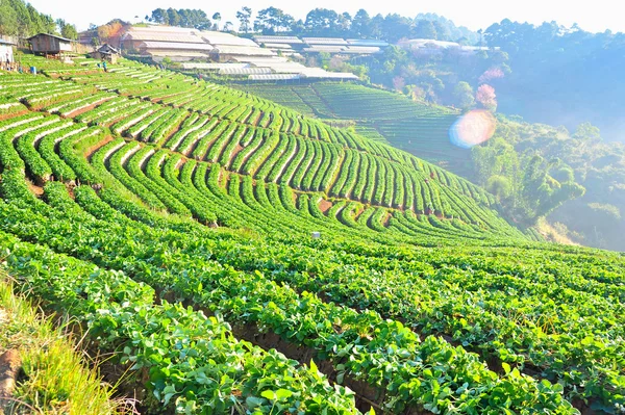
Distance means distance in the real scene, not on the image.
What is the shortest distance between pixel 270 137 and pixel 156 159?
21.9 meters

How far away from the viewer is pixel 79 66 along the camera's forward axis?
64.4 m

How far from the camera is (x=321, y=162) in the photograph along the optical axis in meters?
59.0

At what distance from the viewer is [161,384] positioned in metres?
4.89

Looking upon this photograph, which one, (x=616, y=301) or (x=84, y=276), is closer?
(x=84, y=276)

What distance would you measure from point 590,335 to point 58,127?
140ft

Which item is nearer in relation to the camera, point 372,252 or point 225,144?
point 372,252

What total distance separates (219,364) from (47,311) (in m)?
3.67

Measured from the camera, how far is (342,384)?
253 inches

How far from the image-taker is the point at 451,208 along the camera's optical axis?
2336 inches

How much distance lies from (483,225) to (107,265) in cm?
5449

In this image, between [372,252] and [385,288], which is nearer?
[385,288]

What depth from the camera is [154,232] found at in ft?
50.4

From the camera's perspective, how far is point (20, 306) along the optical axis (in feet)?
20.1

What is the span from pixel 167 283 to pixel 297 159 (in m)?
48.4

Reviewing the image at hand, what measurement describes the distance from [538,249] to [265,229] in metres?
21.5

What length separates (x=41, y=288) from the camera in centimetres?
725

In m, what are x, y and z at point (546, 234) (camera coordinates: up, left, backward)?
(-4.85, -41.90, -77.56)

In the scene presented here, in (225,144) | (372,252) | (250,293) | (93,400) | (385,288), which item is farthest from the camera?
(225,144)

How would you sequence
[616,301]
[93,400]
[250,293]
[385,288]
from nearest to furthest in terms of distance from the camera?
1. [93,400]
2. [250,293]
3. [385,288]
4. [616,301]

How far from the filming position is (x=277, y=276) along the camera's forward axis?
11336mm

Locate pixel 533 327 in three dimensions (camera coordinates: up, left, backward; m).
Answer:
(-2.35, -4.35, -8.50)

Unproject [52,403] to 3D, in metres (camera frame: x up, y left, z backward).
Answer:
(-1.99, 2.64, -4.39)
